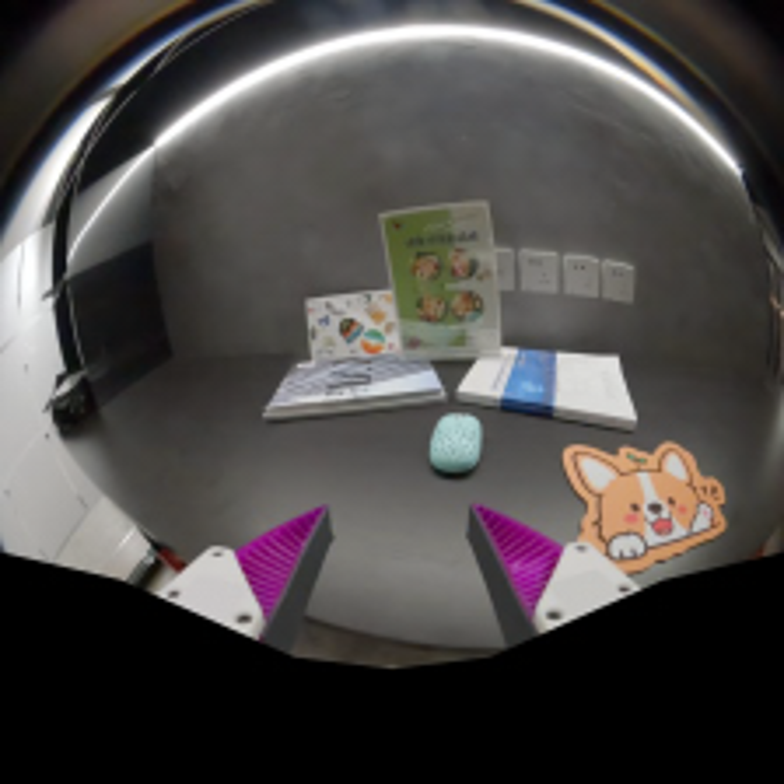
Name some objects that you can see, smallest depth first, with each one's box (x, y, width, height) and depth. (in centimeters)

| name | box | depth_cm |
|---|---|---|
| teal computer mouse | [430, 413, 53, 59] | 33.4 |
| blue and white book | [455, 346, 182, 84] | 48.6 |
| white wall socket | [602, 259, 32, 45] | 50.9 |
| white wall socket | [564, 256, 34, 42] | 53.7 |
| green menu sign | [382, 203, 118, 157] | 54.1 |
| blue and white book | [262, 354, 182, 66] | 55.8 |
| white wall socket | [518, 248, 42, 46] | 56.2 |
| white wall socket | [497, 248, 17, 42] | 56.9 |
| white patterned card | [304, 290, 95, 70] | 68.2 |

